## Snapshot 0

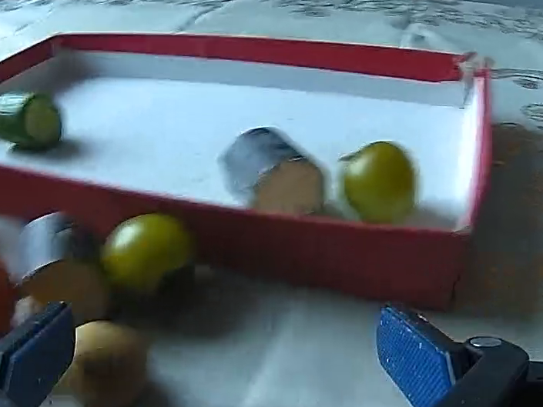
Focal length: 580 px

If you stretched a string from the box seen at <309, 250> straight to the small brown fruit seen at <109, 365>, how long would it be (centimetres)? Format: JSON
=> {"answer_cm": 8}
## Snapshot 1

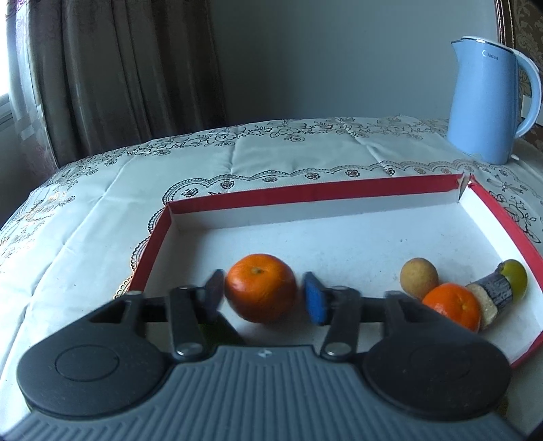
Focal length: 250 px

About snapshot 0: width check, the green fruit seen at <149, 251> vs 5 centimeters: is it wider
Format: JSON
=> {"answer": false}
